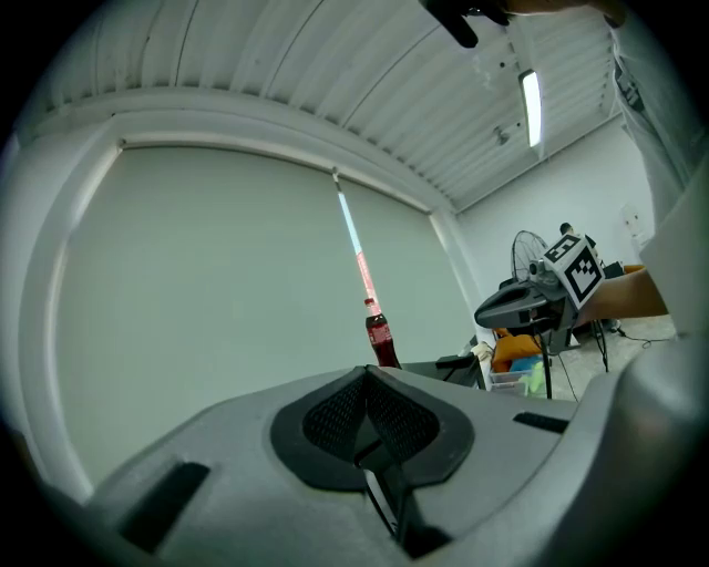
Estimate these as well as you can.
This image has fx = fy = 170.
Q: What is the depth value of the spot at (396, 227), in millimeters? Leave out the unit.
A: 1659
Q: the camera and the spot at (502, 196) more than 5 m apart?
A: no
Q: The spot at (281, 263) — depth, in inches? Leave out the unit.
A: 31.9
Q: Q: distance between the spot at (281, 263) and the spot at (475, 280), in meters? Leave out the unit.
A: 2.456
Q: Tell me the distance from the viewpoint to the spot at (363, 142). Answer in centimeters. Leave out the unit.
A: 139.5
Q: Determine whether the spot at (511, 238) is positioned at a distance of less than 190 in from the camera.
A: yes
